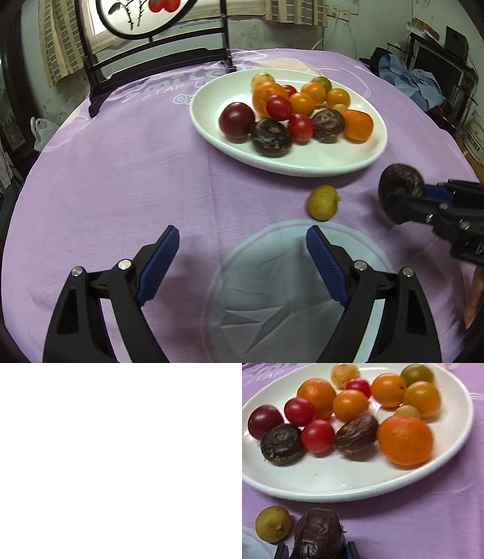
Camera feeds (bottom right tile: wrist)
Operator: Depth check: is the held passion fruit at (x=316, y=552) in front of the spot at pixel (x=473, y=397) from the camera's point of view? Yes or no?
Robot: yes
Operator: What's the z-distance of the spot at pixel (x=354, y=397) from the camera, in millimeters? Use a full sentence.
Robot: The camera is separated from the spot at pixel (x=354, y=397) by 216 millimeters.
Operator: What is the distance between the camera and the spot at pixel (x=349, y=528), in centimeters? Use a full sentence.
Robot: The distance between the lens and the spot at pixel (x=349, y=528) is 16 centimeters.
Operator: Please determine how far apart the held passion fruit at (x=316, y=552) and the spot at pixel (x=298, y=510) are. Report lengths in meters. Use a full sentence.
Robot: The real-world distance between the held passion fruit at (x=316, y=552) and the spot at pixel (x=298, y=510) is approximately 0.09 meters.
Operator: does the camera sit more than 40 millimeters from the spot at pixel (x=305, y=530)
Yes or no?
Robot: yes
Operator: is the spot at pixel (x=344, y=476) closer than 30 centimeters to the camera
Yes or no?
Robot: yes
